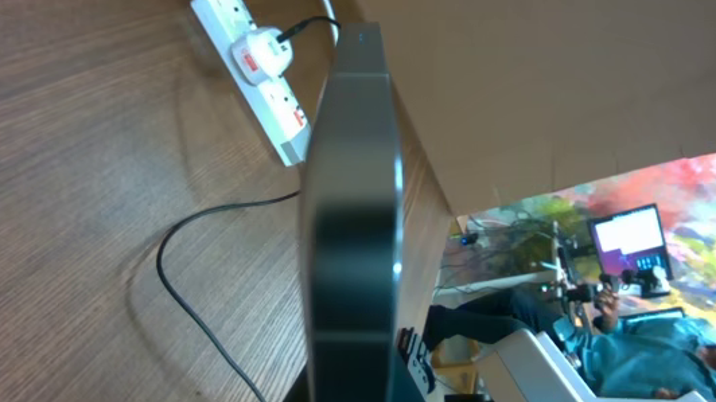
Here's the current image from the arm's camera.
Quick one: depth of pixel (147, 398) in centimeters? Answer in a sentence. The camera sees pixel (147, 398) at a depth of 32cm.
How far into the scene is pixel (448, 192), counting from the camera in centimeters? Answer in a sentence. From the lens, pixel (448, 192) is about 97cm away.
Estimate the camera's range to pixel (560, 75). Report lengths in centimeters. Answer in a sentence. The depth of pixel (560, 75) is 75cm.
